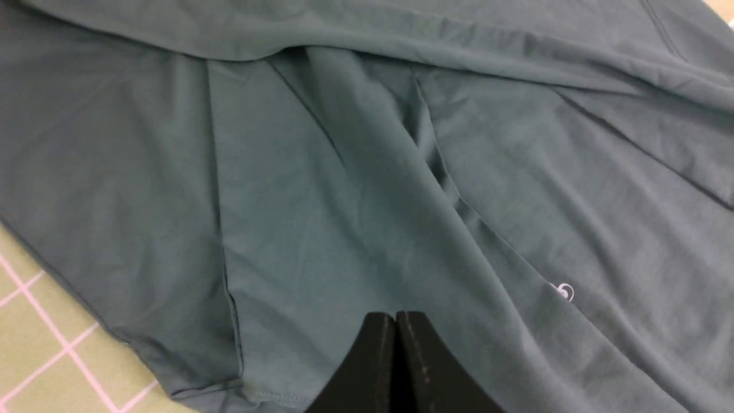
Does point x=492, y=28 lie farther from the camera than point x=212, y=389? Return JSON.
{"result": true}

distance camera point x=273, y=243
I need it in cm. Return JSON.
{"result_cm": 30.0}

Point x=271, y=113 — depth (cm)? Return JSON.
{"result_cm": 34.1}

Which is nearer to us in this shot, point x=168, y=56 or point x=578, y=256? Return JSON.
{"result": "point x=578, y=256"}

